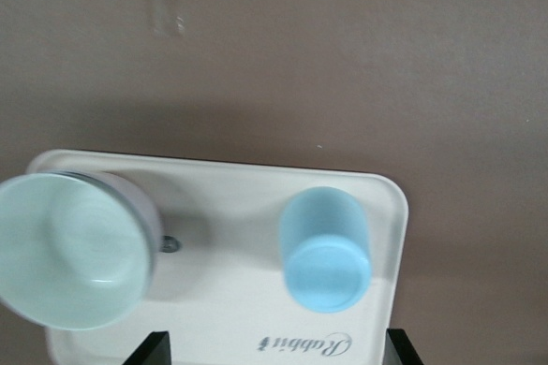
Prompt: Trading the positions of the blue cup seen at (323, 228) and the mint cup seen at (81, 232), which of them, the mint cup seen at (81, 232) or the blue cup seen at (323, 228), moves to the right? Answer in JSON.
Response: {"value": "the mint cup"}

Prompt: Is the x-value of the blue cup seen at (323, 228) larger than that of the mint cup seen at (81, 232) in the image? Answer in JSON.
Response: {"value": "yes"}

